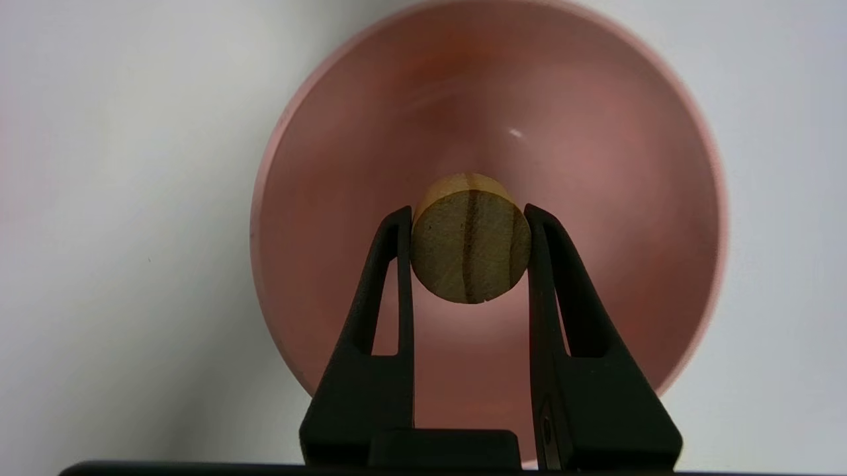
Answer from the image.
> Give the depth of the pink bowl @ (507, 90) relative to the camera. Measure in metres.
about 0.175 m
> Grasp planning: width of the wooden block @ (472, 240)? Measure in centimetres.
about 3.0 cm
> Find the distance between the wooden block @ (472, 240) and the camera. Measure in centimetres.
about 10.7 cm
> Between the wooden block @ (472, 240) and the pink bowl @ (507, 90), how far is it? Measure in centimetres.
about 9.5 cm
